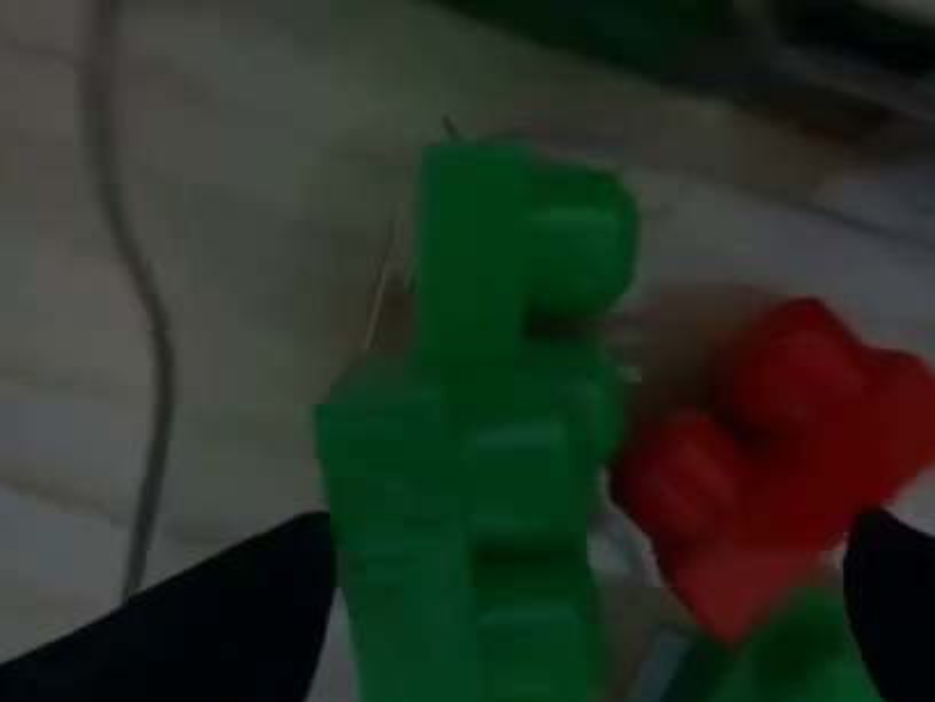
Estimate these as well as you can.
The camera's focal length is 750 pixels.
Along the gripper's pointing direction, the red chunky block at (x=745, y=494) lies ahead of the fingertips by 27 millimeters.
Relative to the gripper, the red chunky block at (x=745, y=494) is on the right.
